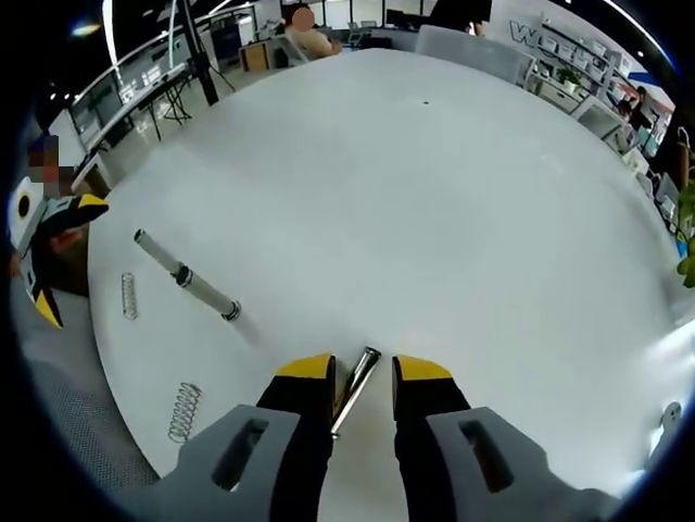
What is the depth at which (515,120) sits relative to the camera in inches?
12.33

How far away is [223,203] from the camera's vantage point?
0.20 m

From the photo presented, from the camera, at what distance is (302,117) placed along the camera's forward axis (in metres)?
0.29

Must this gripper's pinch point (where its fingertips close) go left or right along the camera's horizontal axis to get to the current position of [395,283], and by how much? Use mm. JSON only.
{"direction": "right", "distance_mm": 22}

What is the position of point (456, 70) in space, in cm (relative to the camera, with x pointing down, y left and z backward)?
(-61.7, -33.4, -52.5)

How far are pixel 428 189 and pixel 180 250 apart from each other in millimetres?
243

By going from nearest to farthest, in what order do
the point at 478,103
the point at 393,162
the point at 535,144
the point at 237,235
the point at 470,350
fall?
the point at 470,350, the point at 237,235, the point at 393,162, the point at 535,144, the point at 478,103

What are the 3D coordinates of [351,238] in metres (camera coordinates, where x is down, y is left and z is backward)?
(-0.013, 0.004, -0.173)

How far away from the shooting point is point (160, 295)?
0.15 meters

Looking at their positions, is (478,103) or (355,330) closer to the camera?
(355,330)

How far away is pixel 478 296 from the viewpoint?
0.14 meters

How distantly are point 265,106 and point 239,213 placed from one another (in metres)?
0.29

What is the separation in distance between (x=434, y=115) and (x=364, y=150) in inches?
6.16

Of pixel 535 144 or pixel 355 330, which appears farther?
pixel 535 144

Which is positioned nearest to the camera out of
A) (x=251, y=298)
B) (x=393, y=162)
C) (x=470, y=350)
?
(x=470, y=350)

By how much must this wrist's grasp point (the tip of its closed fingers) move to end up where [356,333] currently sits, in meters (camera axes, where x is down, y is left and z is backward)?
(-0.014, 0.004, -0.010)

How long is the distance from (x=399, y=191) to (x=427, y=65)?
2.178 ft

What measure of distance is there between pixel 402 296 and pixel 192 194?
25.7 cm

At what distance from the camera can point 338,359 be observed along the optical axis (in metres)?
0.13

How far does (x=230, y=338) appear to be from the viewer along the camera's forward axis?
134 millimetres

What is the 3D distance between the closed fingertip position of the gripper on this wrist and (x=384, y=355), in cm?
1.3

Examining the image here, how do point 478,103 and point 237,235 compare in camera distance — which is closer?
point 237,235

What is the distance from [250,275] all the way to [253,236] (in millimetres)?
37

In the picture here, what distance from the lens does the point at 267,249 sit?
0.17 m

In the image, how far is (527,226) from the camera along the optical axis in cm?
17.4

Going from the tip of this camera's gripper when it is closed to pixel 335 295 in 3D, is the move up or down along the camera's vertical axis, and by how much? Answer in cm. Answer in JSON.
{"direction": "up", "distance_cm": 3.6}

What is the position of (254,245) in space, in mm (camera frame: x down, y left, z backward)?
(-8, 82, -173)
